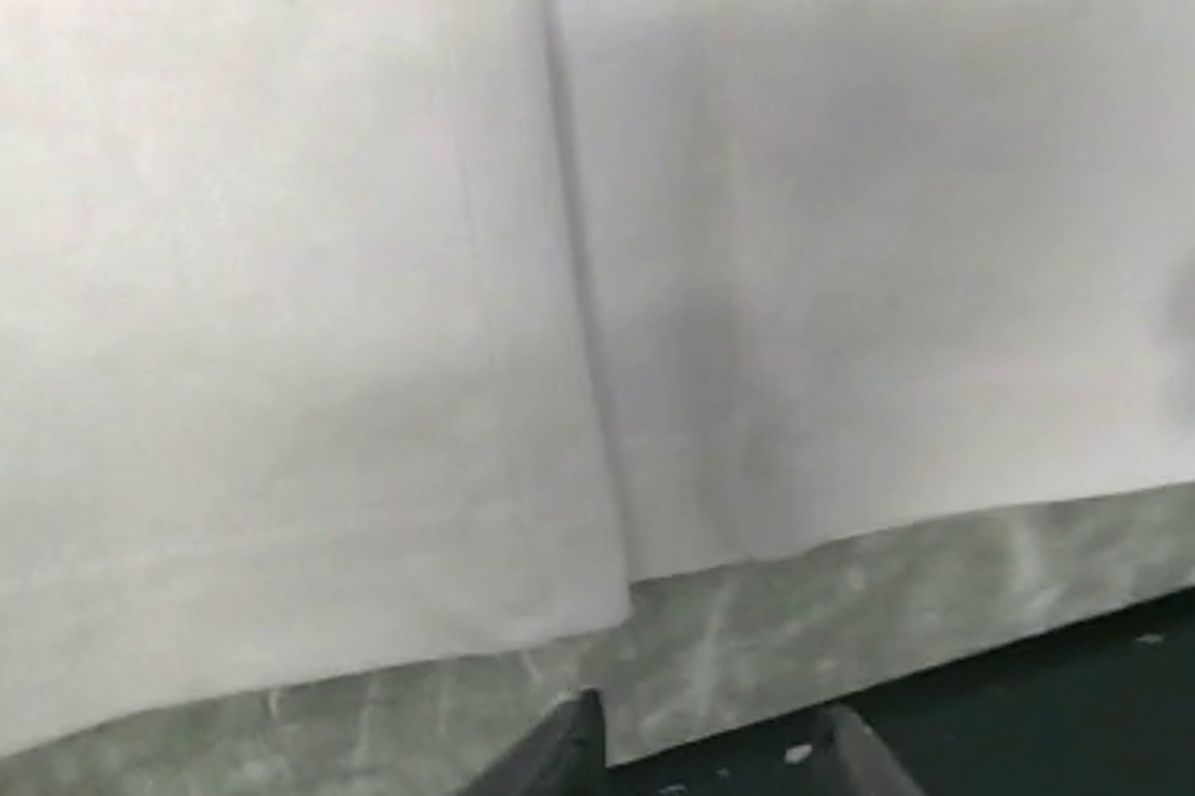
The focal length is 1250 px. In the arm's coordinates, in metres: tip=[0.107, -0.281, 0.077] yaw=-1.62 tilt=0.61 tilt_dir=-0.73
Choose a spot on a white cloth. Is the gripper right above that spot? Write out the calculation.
White cloth: at (328, 245)
Going straight down, the gripper lands at: (561, 541)
Offset right in the image ~ -0.031 m
Offset up in the image ~ 0.050 m
Image right, in the arm's axes = (cos(yaw), sin(yaw)) = (cos(-1.62), sin(-1.62)) = (-0.049, -0.999)
Image up, in the arm's axes = (-sin(yaw), cos(yaw)) = (0.999, -0.049)
Move = offset right * image right + offset up * image up = -0.031 * (-0.049, -0.999) + 0.050 * (0.999, -0.049) = (0.051, 0.029) m
Target = tip + move = (0.107, -0.281) + (0.051, 0.029) = (0.158, -0.252) m
Distance to move = sqrt(0.051**2 + 0.029**2) = 0.059 m
Lined up (within 0.02 m)? 0.059 >= 0.02, so no
